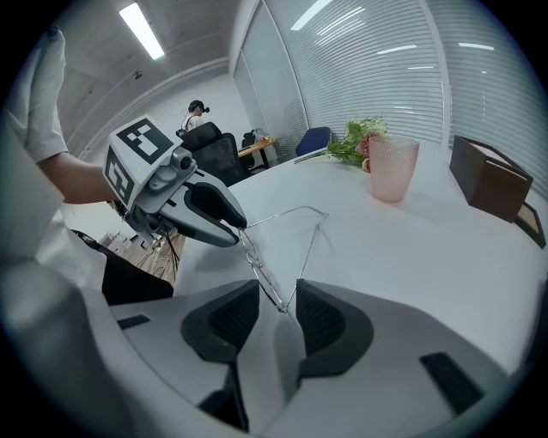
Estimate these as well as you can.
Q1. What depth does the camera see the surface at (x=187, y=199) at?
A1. 5.8 inches

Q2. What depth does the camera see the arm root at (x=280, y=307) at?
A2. 4.7 inches

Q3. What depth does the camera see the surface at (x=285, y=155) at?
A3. 74.8 inches

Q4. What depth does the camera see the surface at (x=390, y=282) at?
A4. 3.8 inches

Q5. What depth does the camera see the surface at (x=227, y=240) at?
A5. 6.2 inches

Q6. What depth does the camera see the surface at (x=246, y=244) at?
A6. 8.3 inches

